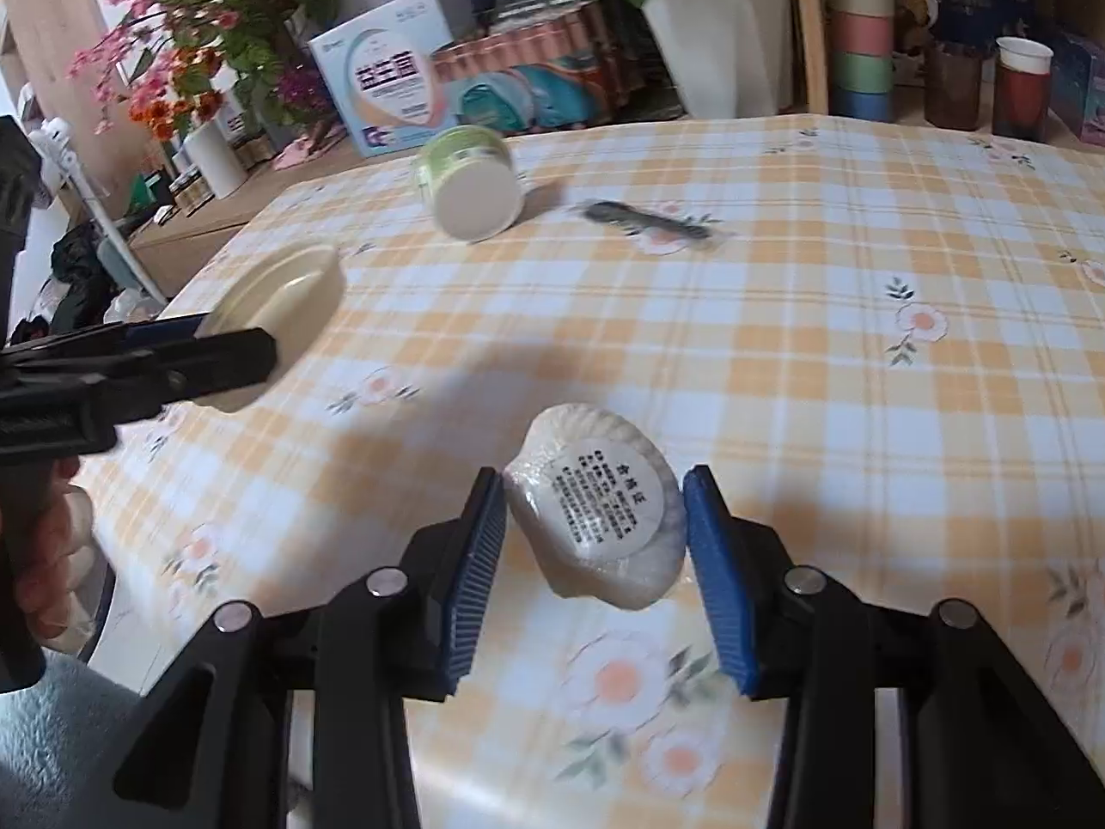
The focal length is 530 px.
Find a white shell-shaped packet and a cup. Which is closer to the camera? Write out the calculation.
White shell-shaped packet: pixel (596, 505), depth ≈ 11.2 cm
Cup: pixel (949, 63), depth ≈ 39.7 cm
Compare the depths: 11.2 < 39.7
Closer to the camera: white shell-shaped packet
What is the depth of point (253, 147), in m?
1.09
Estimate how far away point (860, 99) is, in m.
0.44
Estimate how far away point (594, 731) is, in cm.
15.3
